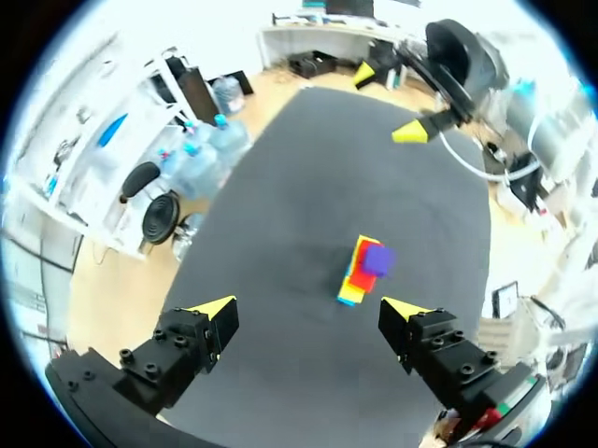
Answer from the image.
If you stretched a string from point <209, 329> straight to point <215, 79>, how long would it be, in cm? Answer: Roughly 213.5 centimetres
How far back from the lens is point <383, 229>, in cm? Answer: Roughly 37.7 centimetres
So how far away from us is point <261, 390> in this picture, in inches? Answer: Roughly 10.7 inches
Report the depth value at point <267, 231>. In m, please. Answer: Roughly 0.393 metres
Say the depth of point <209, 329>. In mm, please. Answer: Roughly 74 millimetres
